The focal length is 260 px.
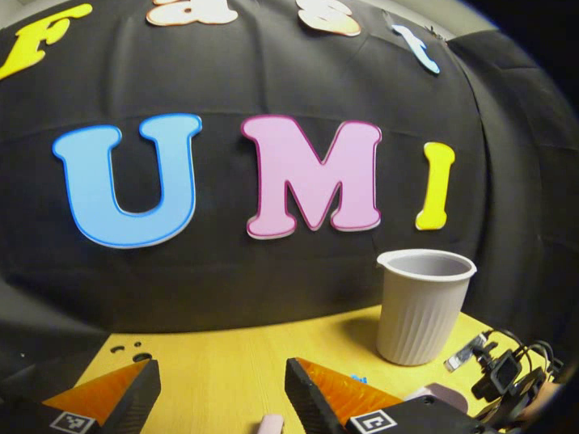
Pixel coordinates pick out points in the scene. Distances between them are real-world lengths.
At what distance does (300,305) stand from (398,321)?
0.863ft

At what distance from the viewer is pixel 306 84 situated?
1.689ft

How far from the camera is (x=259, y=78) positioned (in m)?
0.47

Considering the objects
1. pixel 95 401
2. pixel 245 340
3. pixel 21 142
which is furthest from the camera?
pixel 245 340

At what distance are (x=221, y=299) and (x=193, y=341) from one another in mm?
167

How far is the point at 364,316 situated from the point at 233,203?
55.5 centimetres

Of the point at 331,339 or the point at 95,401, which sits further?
the point at 331,339

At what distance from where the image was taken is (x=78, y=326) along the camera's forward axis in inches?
17.07

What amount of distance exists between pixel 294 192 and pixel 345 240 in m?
0.19

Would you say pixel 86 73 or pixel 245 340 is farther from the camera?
pixel 245 340

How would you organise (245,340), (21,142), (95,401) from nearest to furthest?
(95,401), (21,142), (245,340)

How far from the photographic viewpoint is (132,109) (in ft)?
1.30

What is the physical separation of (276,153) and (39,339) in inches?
32.73

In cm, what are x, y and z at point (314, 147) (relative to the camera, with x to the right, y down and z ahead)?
(5.9, -16.8, 53.9)

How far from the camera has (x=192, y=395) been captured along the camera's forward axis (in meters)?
0.36

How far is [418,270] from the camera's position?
621mm

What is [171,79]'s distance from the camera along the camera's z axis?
16.44 inches

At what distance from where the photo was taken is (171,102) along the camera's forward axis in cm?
42.3

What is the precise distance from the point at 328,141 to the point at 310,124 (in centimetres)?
5.8

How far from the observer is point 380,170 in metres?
0.61

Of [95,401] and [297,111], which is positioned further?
[297,111]

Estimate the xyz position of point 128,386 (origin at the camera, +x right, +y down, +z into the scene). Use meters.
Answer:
(-0.065, 0.085, 0.074)

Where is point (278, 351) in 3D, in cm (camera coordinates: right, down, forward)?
(-0.8, 36.2, 54.7)
